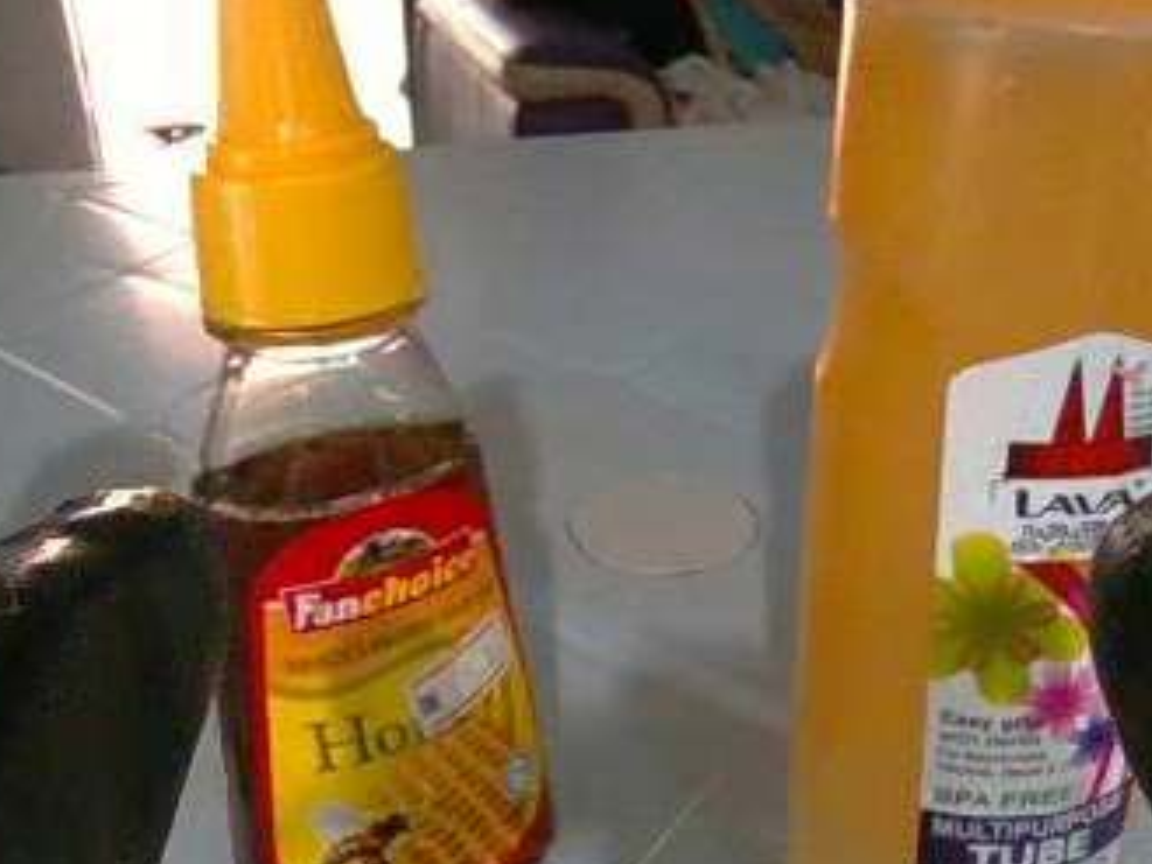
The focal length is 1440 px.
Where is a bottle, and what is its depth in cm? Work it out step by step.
Location: (390, 771)
Edges: (201, 461), (466, 431)
Apparent size = √((466 − 201)² + (461 − 431)²) = 267 px
True size ≈ 4.1 cm
Depth = focal length × true size / apparent size = 1440 × 4.1 / 267 = 22.1 cm
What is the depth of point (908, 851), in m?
0.215
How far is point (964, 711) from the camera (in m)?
0.199
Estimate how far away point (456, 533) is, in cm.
22.5
